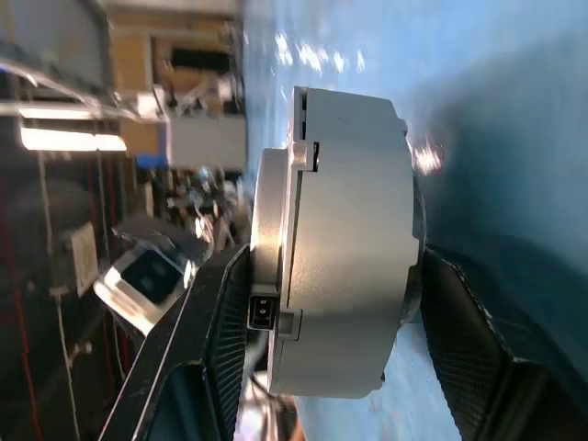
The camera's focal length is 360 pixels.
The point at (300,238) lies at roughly 8.0 cm from the camera.
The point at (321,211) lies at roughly 8.1 cm from the camera.
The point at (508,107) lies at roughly 9.0 cm from the camera.
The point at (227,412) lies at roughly 7.1 cm from the camera.
